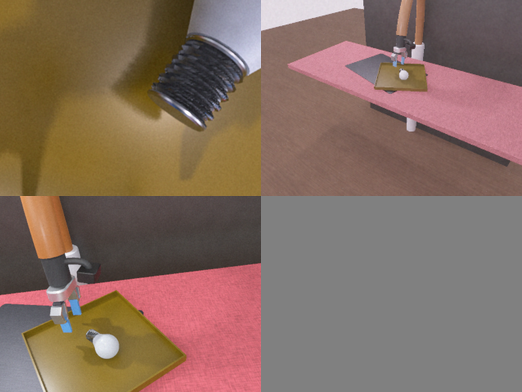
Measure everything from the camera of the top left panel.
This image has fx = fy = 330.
Operator: What's the range from the camera to the bulb at (253, 13)?
Robot: 0.111 meters
Operator: distance from camera to the spot at pixel (130, 24)?
Robot: 0.145 meters
Operator: how far is the tray at (69, 123) from the bulb at (253, 13) in real life
Robot: 0.079 meters
Operator: please estimate depth for the tray at (69, 123)
Robot: 0.141 meters
